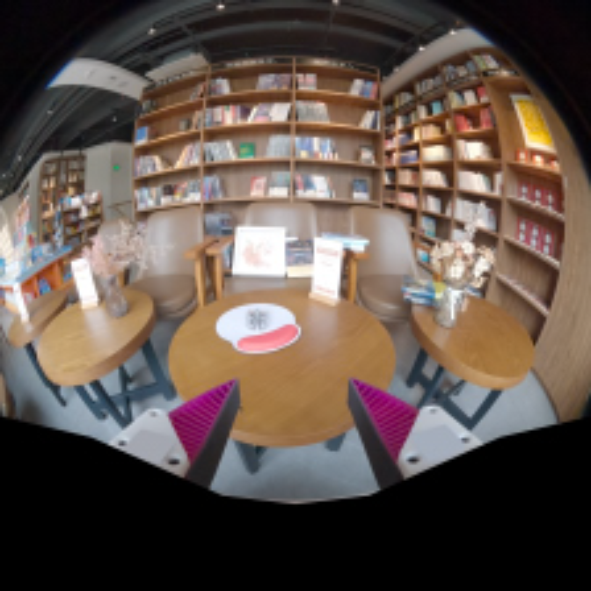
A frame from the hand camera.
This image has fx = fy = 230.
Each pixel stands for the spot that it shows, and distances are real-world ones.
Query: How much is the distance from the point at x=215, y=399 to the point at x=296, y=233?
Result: 1.30 m
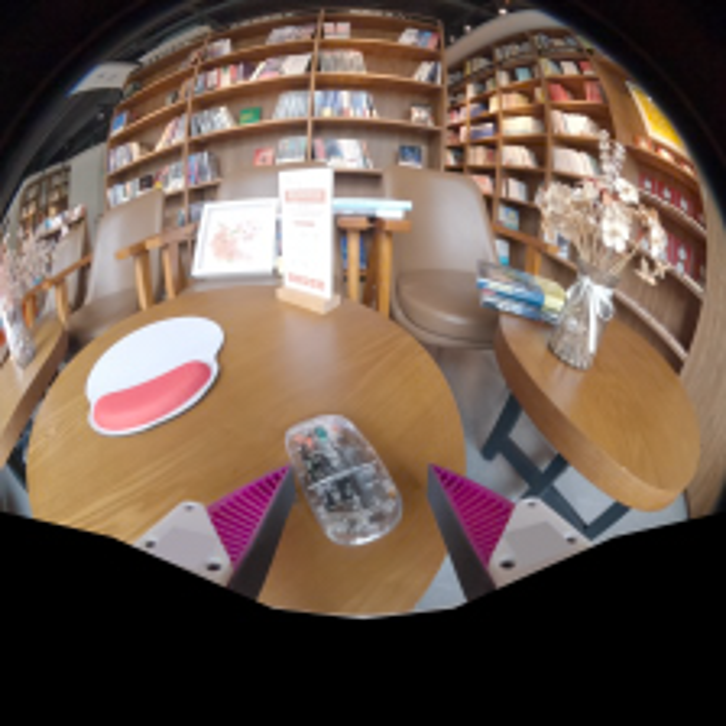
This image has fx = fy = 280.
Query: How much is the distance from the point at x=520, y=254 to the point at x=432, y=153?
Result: 1.43 m
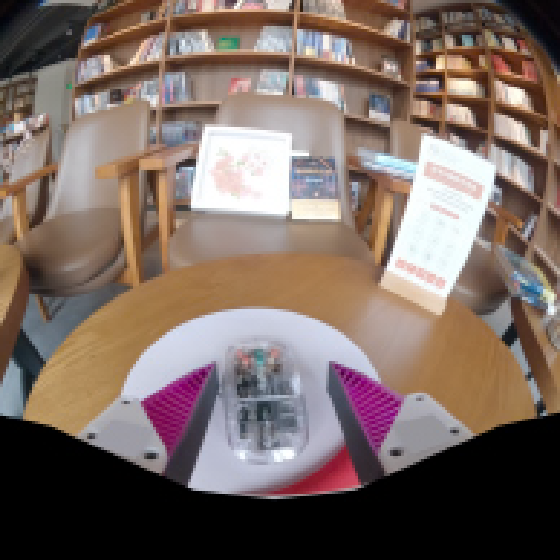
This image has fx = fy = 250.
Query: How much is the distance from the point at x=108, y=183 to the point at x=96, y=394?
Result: 0.89 m
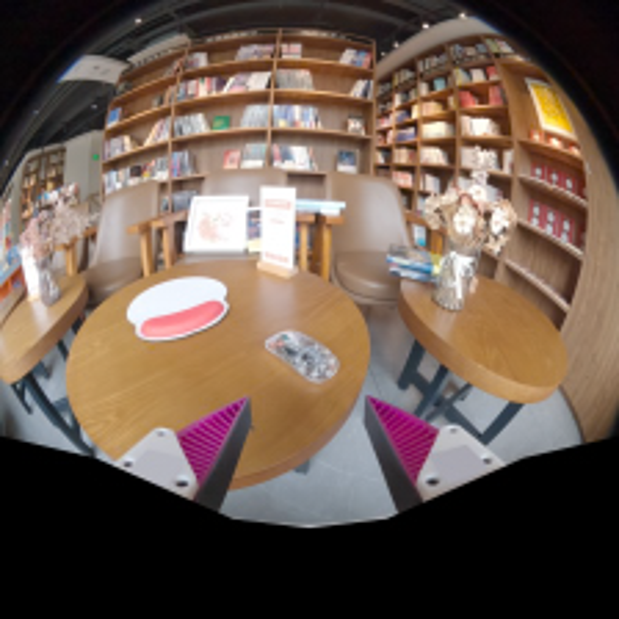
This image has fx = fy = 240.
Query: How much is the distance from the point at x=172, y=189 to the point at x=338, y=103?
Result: 1.76 m
